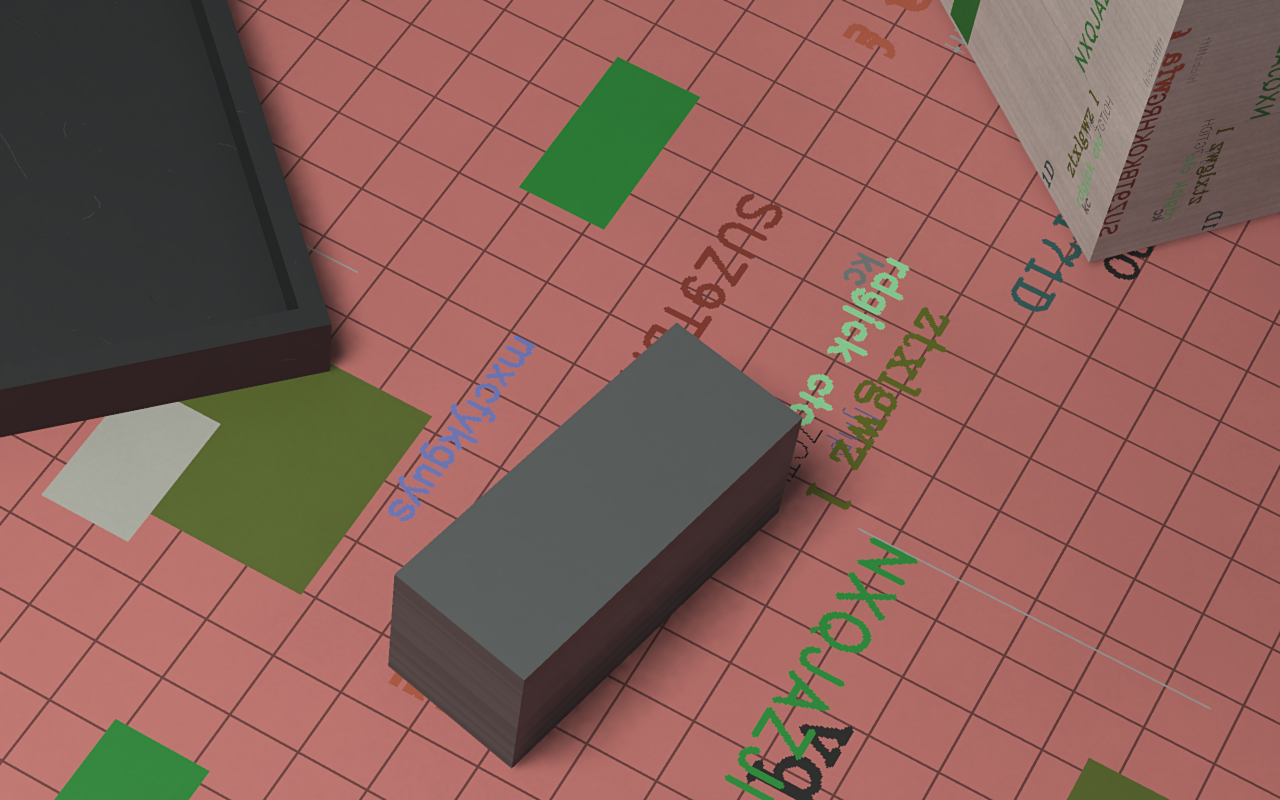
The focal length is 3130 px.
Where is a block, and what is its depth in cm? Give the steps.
Position in the image: (590, 543)
Edge pixels: (426, 697), (754, 381)
Size in the image = √((754 - 426)² + (697 - 381)²) = 455 px
Actual size ≈ 6.8 cm
Distance from the camera = focal length × actual size / size in the image = 3130 × 6.8 / 455 = 46.8 cm
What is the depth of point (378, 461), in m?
0.489
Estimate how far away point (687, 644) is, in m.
0.475
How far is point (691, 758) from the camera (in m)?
0.464
